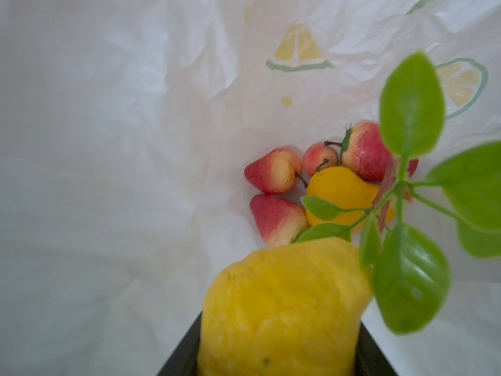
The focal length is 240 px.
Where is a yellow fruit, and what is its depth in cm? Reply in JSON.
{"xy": [287, 301], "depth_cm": 7.1}
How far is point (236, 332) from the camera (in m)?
0.068
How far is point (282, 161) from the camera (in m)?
0.263
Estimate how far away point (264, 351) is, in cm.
6.6
